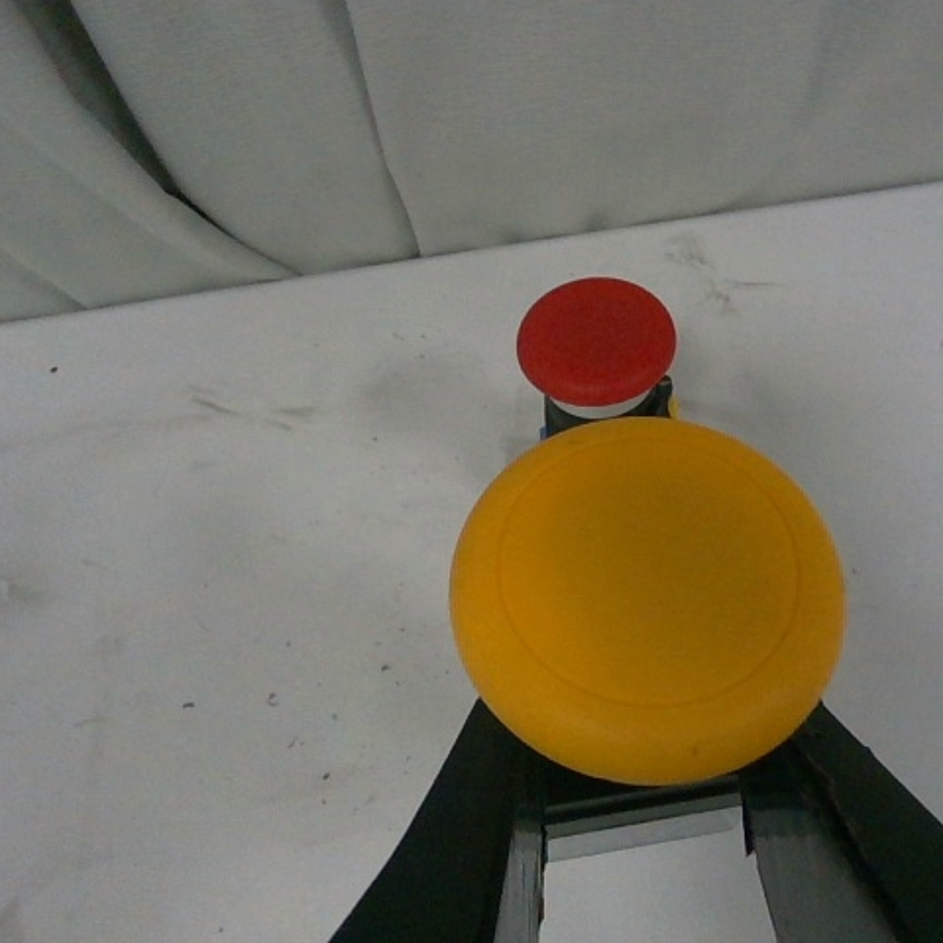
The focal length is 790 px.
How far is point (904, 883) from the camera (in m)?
0.060
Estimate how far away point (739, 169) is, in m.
0.279
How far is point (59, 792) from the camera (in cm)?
22.1
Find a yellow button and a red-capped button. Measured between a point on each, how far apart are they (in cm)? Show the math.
Yellow button: at (651, 600), depth ≈ 7.1 cm
Red-capped button: at (598, 342), depth ≈ 18.5 cm
Gap in the image plane ≈ 4.4 cm
Depth gap = 18.5 - 7.1 = 11.4 cm
Distance = √(gap in the image plane² + depth gap²) = √(4.4² + 11.4²) = 12.2 cm
